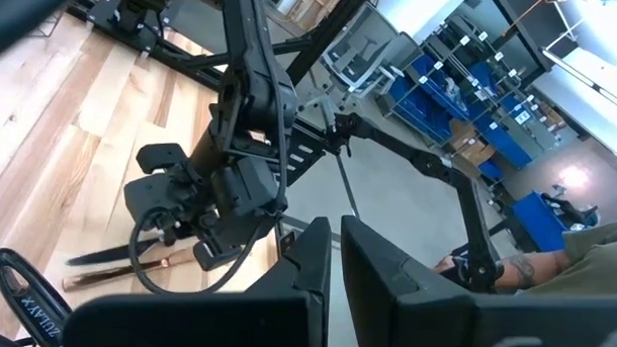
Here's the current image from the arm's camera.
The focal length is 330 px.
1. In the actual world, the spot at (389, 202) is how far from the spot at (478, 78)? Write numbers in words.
Two hundred ninety-eight centimetres.
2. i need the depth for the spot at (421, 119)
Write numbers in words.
Five hundred two centimetres.
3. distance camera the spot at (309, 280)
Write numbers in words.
Six centimetres.
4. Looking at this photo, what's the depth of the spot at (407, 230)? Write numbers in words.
Three hundred two centimetres.
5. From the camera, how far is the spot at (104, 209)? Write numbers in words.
Forty-three centimetres.
